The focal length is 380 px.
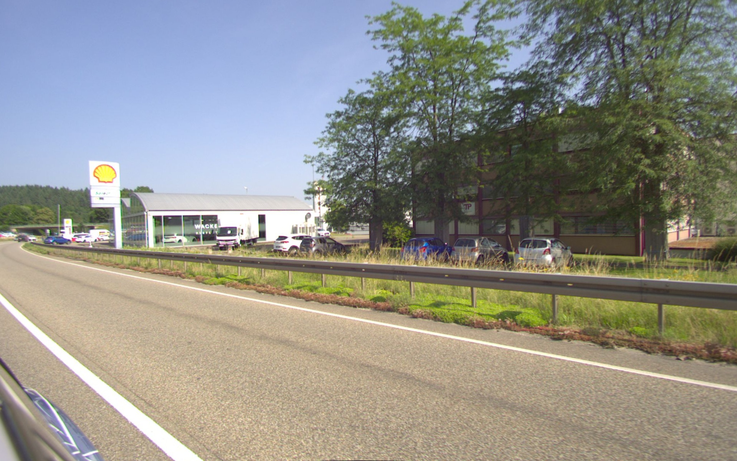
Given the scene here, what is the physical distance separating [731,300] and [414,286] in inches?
212

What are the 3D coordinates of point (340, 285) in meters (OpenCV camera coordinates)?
(-0.57, 1.38, 9.66)

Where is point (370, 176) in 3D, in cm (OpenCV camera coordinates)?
(62, -387, 2870)

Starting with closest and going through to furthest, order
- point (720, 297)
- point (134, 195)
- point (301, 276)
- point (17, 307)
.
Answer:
point (720, 297), point (17, 307), point (301, 276), point (134, 195)

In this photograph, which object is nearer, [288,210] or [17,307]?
[17,307]

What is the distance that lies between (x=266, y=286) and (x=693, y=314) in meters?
8.87

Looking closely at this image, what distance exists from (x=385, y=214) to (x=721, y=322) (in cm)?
2100

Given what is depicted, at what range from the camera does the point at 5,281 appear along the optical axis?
13756mm

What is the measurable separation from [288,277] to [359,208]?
1823 centimetres

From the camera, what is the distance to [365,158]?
3389cm

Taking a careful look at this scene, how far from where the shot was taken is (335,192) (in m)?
29.7

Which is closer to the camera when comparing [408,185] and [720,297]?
[720,297]

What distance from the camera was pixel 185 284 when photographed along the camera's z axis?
12197 millimetres

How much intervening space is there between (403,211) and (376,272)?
17004 mm

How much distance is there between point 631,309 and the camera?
19.2ft

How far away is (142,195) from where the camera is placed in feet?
149

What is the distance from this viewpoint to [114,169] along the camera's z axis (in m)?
30.2

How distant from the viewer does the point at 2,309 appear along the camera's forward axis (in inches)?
319

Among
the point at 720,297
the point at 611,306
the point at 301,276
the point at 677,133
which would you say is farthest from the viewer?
the point at 677,133

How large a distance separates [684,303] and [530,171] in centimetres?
1644

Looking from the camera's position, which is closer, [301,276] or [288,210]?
[301,276]

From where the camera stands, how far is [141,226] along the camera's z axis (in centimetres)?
4230

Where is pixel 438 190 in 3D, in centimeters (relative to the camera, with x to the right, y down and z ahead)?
(524, -261, 2648)
